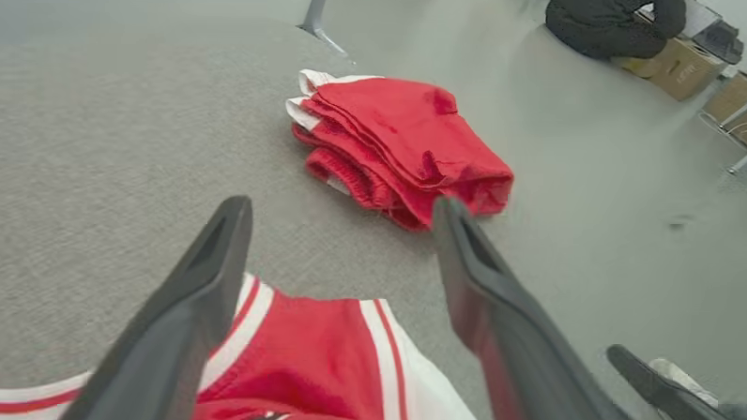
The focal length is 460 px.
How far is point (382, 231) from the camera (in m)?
0.311
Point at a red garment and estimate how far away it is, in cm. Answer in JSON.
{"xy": [391, 139], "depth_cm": 30.7}
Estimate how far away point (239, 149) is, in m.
0.311
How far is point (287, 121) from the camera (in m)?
0.354
